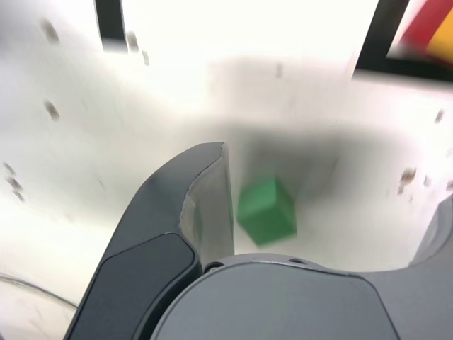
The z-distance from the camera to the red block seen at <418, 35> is 18.0 cm.
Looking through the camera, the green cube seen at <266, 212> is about 23.3 cm away.
